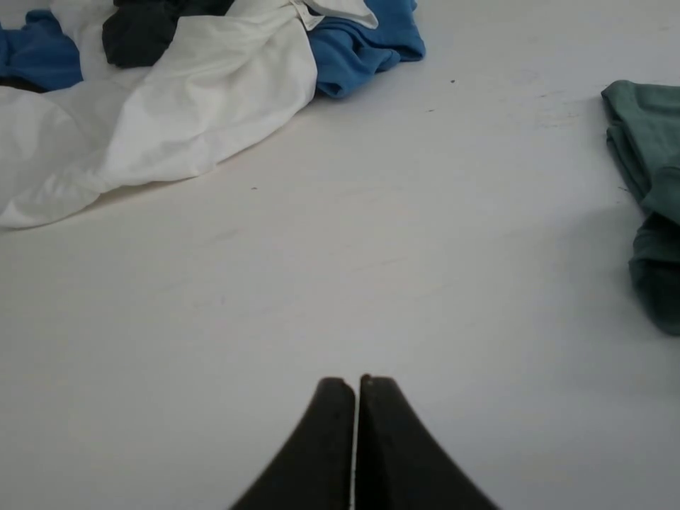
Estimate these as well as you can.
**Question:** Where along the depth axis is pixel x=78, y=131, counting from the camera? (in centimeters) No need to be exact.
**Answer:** approx. 47 cm

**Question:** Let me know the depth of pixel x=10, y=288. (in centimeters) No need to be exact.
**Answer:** approx. 36 cm

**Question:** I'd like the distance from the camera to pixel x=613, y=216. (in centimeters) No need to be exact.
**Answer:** approx. 35 cm

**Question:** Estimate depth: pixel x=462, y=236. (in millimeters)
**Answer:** approx. 349 mm

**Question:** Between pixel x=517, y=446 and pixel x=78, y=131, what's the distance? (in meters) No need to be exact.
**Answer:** approx. 0.38 m

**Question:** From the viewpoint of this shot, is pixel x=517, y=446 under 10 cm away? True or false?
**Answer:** false

